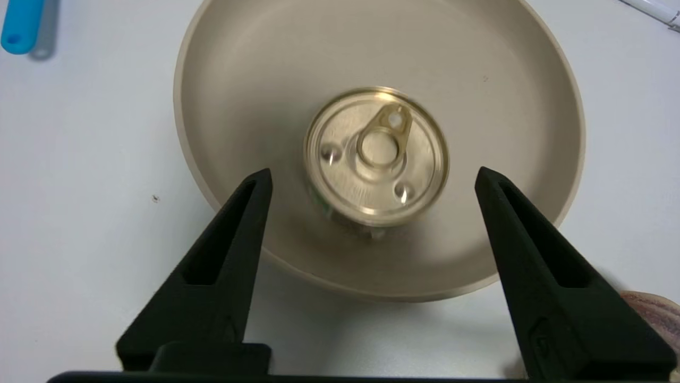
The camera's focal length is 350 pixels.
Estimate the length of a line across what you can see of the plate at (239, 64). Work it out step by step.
Actual size ≈ 20.4 cm
Opposite edges: (183, 151), (584, 151)
Apparent size = 584 - 183 = 401 px
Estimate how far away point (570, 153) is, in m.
0.188
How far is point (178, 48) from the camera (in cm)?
21.0
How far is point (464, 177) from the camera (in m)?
0.207
